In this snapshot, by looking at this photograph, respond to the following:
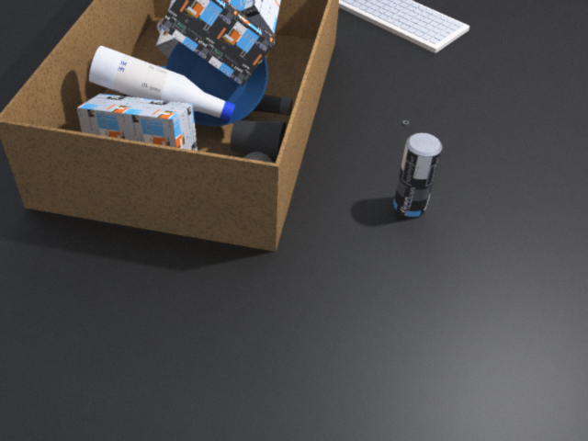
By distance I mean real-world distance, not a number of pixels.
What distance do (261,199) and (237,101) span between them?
0.905 ft

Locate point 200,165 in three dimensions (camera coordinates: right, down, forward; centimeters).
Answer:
(-12.6, -7.4, 90.5)

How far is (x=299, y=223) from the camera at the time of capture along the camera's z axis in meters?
1.044

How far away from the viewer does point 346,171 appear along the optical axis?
3.716ft

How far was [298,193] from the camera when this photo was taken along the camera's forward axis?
1.091 meters

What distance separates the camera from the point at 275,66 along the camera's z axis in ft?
4.382

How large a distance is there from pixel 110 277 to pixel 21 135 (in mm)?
233

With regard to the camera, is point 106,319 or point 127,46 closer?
point 106,319

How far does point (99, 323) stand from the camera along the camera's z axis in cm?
90.0

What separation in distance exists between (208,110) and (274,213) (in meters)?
0.252

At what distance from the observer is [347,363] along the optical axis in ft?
2.866

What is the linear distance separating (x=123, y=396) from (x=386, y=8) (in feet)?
3.411

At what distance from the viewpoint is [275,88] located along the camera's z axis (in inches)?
50.55

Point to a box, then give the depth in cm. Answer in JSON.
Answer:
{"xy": [220, 36], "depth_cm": 106.8}

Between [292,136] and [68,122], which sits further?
[68,122]

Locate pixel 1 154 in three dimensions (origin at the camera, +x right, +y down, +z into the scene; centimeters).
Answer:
(-49.3, -11.1, 112.6)

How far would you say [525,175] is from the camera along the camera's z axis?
1.145 meters

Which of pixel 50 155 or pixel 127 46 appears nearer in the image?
pixel 50 155

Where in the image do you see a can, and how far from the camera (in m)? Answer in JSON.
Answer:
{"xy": [417, 174], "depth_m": 0.993}
